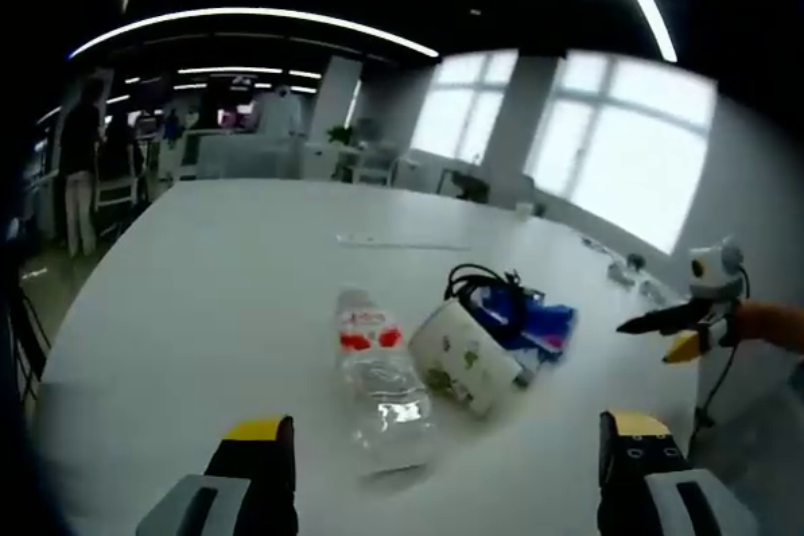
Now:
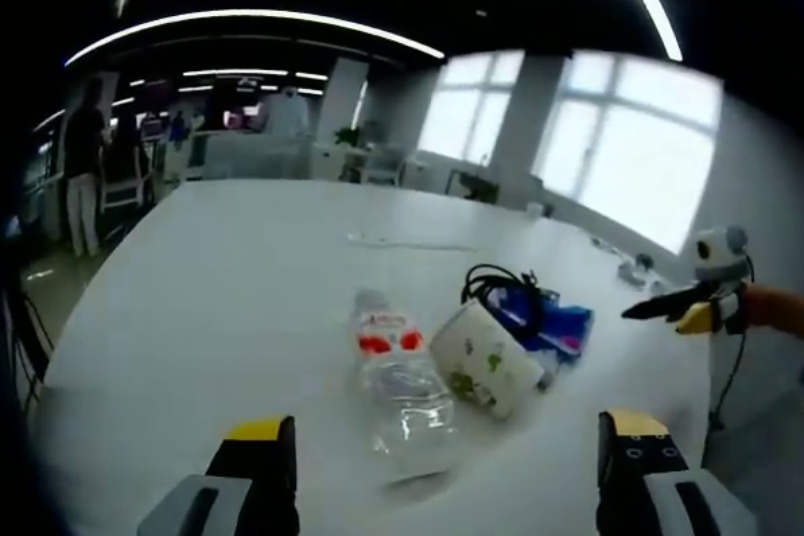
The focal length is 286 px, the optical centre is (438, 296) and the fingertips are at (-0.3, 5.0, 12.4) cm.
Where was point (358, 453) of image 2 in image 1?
[340, 446]
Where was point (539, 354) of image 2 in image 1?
[519, 353]
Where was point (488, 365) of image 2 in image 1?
[464, 362]
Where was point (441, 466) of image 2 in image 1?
[418, 460]
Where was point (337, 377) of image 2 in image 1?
[322, 374]
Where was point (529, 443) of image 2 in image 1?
[511, 440]
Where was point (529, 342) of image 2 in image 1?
[511, 341]
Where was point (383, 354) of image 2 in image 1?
[362, 351]
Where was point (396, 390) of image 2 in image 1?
[374, 386]
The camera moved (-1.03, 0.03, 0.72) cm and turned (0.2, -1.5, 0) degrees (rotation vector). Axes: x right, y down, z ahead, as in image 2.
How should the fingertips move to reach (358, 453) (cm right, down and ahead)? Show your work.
In image 1: (340, 446)
Lens distortion: too large to triangulate
Depth by eye ≈ 16.2 cm
Right of the camera ≈ -5.2 cm
Down from the camera ≈ 10.2 cm
Offset = (right, down, depth) − fingertips = (-5.2, 10.2, 16.2) − (-0.3, 5.0, 12.4) = (-4.9, 5.2, 3.8) cm
If I closed now, would that point be between the fingertips? no
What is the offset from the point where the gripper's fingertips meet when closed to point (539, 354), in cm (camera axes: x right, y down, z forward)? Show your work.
In image 1: (519, 353)
Lens distortion: too large to triangulate
Depth by eye ≈ 30.6 cm
Right of the camera ≈ 11.5 cm
Down from the camera ≈ 6.6 cm
Offset = (right, down, depth) − fingertips = (11.5, 6.6, 30.6) − (-0.3, 5.0, 12.4) = (11.8, 1.6, 18.2) cm
If I closed now, would that point be between the fingertips? no
